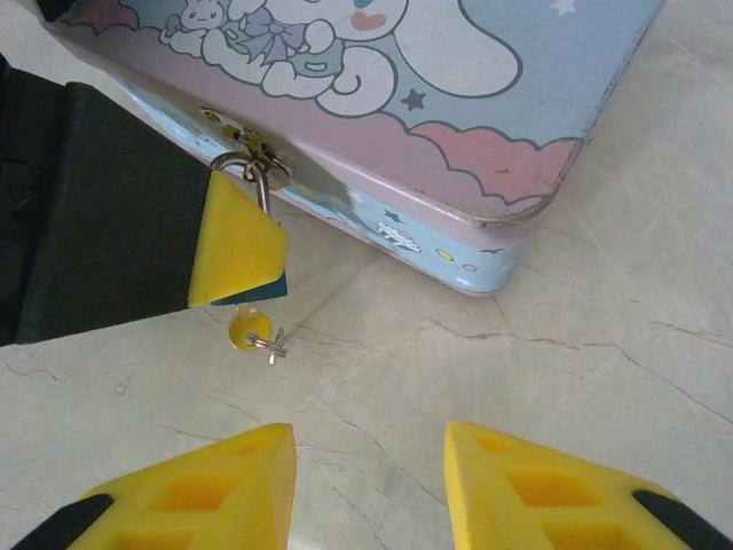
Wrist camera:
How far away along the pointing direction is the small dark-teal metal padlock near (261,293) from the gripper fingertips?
0.058m along the approach axis.
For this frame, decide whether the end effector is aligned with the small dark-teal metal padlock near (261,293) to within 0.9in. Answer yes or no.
No
